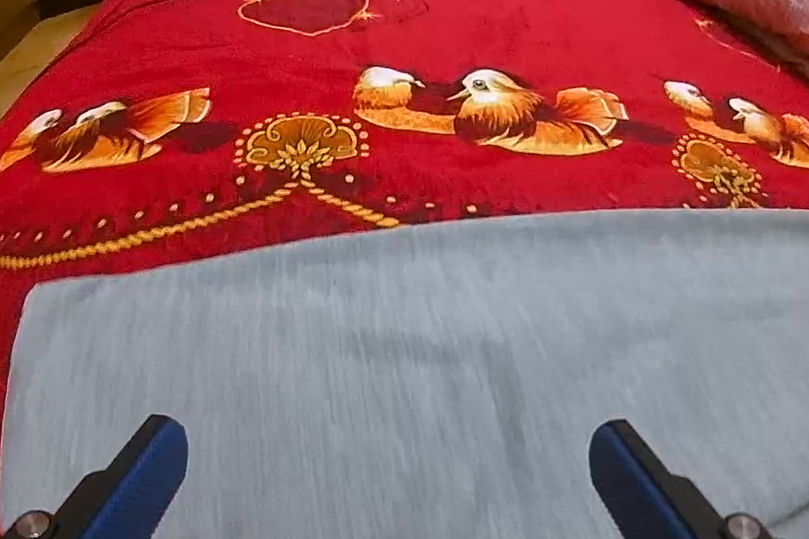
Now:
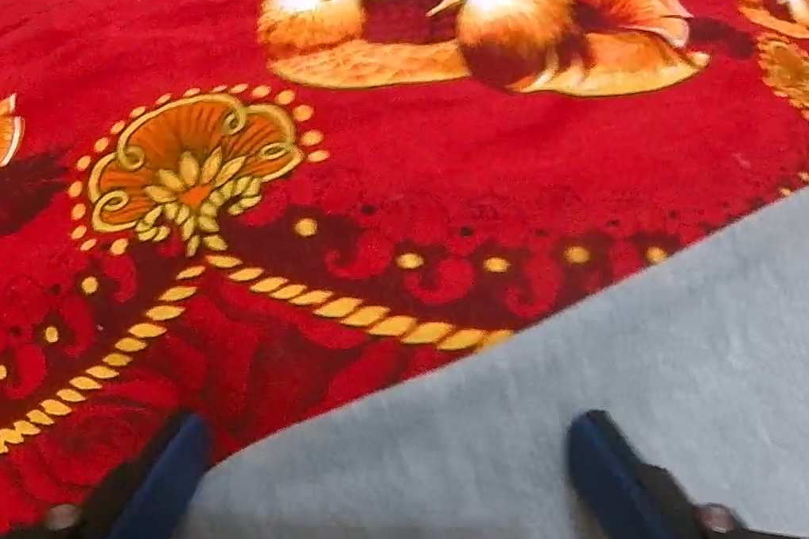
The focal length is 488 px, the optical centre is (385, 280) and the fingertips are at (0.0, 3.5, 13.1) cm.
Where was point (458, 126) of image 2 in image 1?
[437, 152]
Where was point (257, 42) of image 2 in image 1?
[351, 97]
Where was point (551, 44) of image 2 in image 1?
[509, 124]
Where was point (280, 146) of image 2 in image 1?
[348, 147]
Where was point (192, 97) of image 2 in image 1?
[311, 116]
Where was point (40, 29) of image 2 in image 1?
[226, 55]
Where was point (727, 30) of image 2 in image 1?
[655, 130]
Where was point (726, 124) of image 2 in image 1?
[612, 177]
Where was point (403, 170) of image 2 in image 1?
[403, 164]
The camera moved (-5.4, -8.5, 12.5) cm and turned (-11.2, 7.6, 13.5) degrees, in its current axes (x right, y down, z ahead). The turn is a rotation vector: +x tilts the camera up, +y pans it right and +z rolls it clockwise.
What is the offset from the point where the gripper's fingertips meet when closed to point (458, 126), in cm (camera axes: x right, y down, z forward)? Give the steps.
Match in image 1: (437, 152)
Lens distortion: small
Without the rotation = (437, 152) rotated by (11.2, -7.6, -13.5) degrees = (328, 42)
Parallax in x = 328 - 458 = -130 px
Pixels from centre = 328 - 385 = -57 px
Depth = (focal length * move right - pixels from centre * move ahead) / parallax = (488 * (-5.4) - (-57) * 12.5) / (-130) = (-2635.2 - (-712.5)) / (-130) = -1922.7 / (-130) = 14.8 cm
Right of the camera ≈ 2.3 cm
Down from the camera ≈ -4.9 cm
From the fingertips = (right, down, depth) - fingertips = (2.3, -4.9, 14.8) - (0.0, 3.5, 13.1) = (2.3, -8.4, 1.7) cm
If I closed now, would that point be between the fingertips? no
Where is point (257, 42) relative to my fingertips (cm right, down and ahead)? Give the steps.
Match in image 1: (351, 97)
Lens distortion: too large to triangulate
Depth ≈ 16.7 cm
Right of the camera ≈ -4.9 cm
Down from the camera ≈ -9.1 cm
From the fingertips = (right, down, depth) - fingertips = (-4.9, -9.1, 16.7) - (0.0, 3.5, 13.1) = (-4.9, -12.6, 3.6) cm
If I closed now, would that point be between the fingertips? no
